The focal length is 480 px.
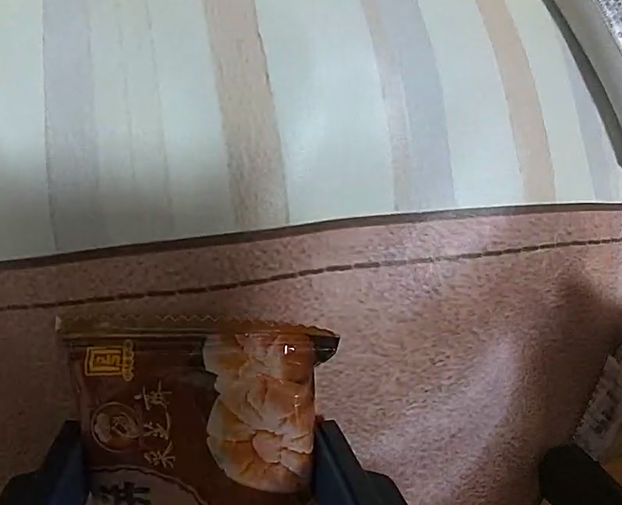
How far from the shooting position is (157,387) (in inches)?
3.99

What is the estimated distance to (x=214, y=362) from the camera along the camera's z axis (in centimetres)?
10.6

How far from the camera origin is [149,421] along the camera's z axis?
0.327 feet

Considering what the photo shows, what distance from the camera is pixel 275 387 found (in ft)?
0.36

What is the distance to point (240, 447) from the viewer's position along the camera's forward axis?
0.10 metres

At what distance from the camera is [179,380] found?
0.10 m

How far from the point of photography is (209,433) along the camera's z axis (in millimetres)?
103
